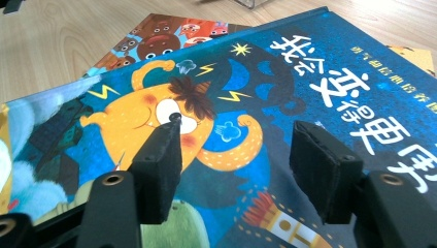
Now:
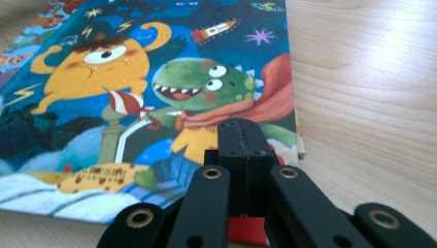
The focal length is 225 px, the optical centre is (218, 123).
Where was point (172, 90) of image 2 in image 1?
out of view
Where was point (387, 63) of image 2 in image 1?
out of view
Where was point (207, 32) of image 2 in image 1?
hidden
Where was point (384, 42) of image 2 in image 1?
out of view
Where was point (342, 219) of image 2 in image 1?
on the gripper
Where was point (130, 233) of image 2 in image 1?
on the gripper
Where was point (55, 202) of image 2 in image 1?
out of view
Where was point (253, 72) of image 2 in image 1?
out of view
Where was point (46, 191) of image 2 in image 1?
out of view
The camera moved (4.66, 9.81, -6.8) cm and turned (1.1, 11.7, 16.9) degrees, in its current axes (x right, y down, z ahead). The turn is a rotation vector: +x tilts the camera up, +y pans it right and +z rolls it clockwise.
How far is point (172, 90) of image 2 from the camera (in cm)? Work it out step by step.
Match in image 1: out of view, so can't triangulate
Depth by eye: about 15.1 cm
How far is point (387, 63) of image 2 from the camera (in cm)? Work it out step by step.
Match in image 1: out of view, so can't triangulate
Depth by eye: about 18.5 cm
